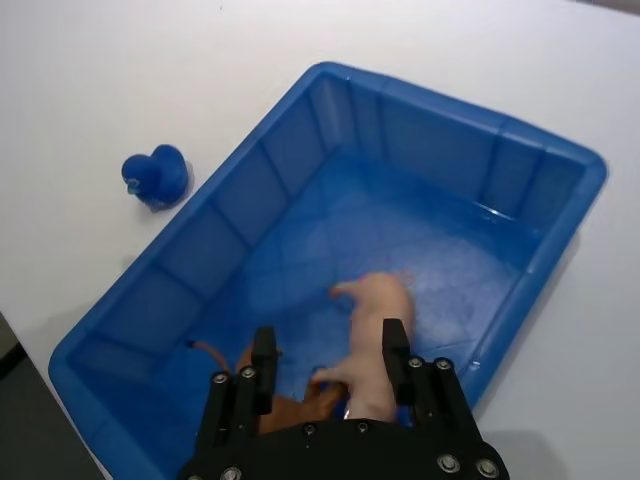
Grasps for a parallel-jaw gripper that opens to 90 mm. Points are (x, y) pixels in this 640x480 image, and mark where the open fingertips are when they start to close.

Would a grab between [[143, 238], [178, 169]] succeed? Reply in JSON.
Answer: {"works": false, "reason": "slips"}

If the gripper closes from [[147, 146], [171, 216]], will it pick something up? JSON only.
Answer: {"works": true}

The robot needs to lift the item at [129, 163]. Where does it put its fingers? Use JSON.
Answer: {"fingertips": [[139, 216], [186, 143]]}

